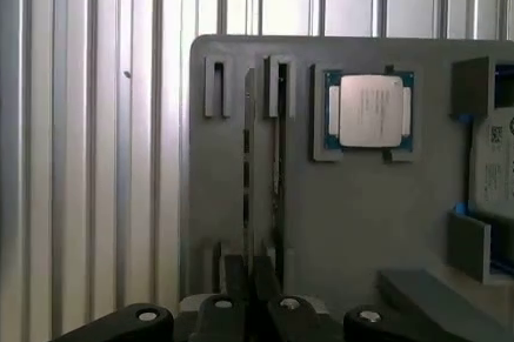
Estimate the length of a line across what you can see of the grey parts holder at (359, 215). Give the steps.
True span ≈ 17.3 cm
Edges: (189, 171), (465, 180)
Span in pixels = √((465 - 189)² + (180 - 171)²) = 276 px
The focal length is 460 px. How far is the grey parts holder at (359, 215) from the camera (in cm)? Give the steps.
Distance = focal length · true span / span in pixels = 460 · 17.3 / 276 = 28.8 cm
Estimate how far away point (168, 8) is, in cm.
28.9
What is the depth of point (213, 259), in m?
0.271
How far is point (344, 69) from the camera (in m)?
0.275
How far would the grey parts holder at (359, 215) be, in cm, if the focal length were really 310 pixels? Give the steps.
Distance = focal length · true span / span in pixels = 310 · 17.3 / 276 = 19.4 cm
